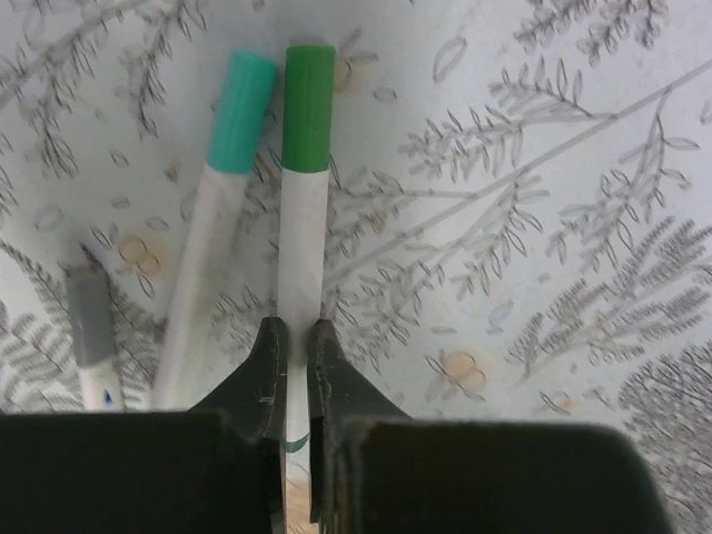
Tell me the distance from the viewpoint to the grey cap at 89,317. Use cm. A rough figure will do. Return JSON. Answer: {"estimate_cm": 15}
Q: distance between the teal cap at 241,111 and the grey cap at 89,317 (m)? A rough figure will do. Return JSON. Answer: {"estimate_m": 0.08}
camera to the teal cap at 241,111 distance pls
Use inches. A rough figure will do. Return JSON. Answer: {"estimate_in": 5}
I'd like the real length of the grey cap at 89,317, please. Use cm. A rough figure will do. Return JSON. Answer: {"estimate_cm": 3}
